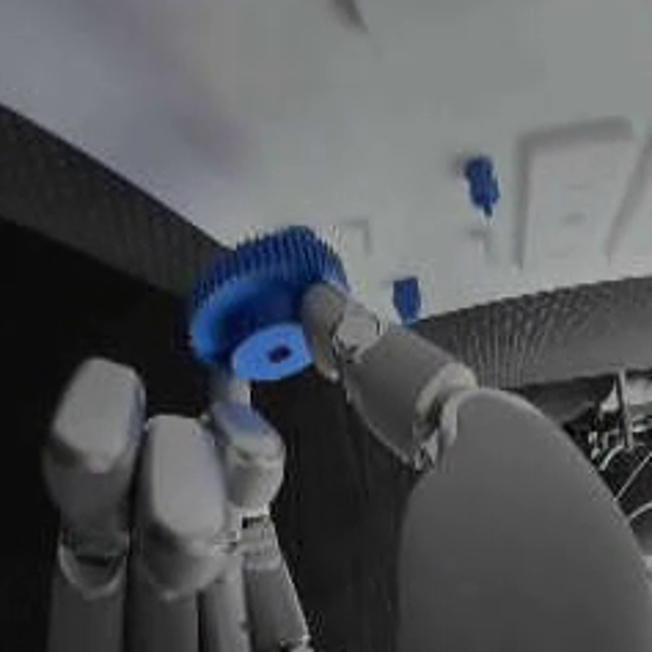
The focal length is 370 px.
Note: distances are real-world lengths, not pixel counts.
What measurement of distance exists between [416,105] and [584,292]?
0.25m

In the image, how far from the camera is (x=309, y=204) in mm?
192

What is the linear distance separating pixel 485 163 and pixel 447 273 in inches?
4.25

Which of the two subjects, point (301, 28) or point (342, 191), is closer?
point (301, 28)

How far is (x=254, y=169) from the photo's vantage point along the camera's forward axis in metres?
0.17

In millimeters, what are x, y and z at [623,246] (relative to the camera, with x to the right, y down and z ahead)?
(201, -56, 211)

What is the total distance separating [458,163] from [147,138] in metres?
0.14

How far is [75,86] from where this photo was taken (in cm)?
10.8

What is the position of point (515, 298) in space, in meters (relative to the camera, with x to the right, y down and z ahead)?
(0.167, -0.026, 0.309)

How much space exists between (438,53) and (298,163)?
71mm

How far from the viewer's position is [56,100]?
10.9 centimetres

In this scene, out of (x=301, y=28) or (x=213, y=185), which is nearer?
(x=301, y=28)

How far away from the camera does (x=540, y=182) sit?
0.16 metres

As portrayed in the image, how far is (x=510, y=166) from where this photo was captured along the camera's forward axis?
166 mm

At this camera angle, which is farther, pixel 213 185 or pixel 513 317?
pixel 513 317

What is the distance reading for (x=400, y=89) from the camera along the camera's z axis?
0.13m

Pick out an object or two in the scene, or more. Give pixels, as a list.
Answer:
- blue toothed gear (268,306)

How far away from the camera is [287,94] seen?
132 millimetres
